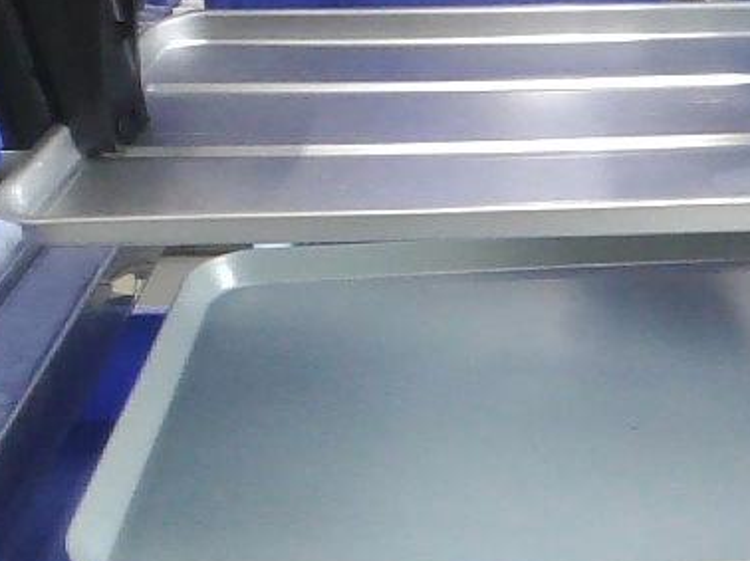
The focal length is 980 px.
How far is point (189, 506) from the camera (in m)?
0.369
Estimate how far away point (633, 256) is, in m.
0.526
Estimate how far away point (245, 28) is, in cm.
34.3
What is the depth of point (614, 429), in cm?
40.3
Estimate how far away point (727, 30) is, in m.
0.335
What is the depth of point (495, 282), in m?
0.519
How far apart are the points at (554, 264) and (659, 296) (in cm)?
6.2
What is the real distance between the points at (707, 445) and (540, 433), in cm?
6.7
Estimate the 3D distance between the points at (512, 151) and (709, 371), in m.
0.200
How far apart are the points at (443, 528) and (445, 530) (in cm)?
0.2
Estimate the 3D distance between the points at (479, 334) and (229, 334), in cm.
12.3
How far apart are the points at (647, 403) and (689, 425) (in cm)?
2.2
